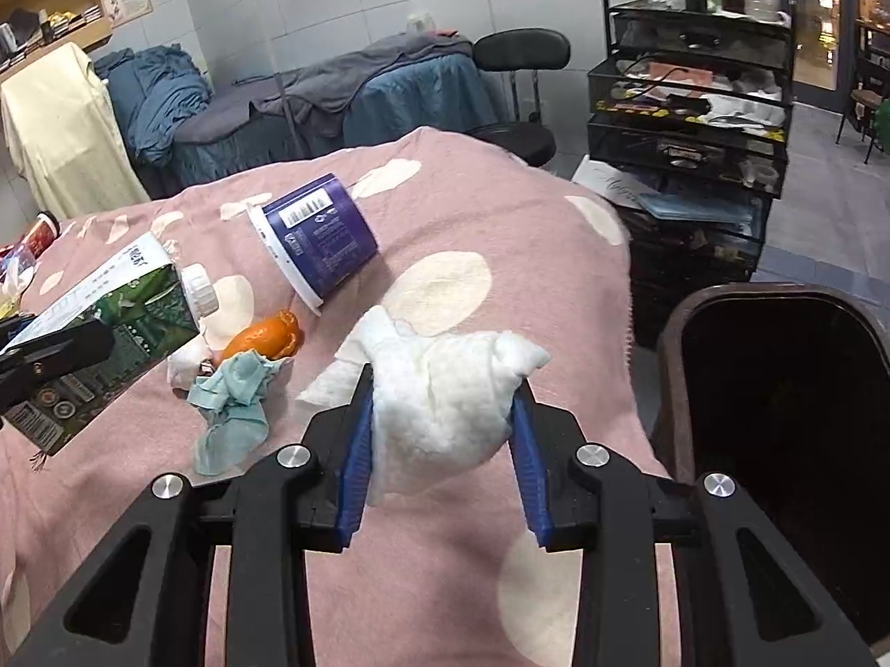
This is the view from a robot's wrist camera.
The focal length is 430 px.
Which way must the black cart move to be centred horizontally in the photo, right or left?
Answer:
left
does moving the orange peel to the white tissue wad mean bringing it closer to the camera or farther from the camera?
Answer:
closer
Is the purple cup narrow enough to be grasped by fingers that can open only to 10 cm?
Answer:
yes
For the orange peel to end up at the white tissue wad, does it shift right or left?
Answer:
right
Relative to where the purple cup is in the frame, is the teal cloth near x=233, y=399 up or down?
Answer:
down
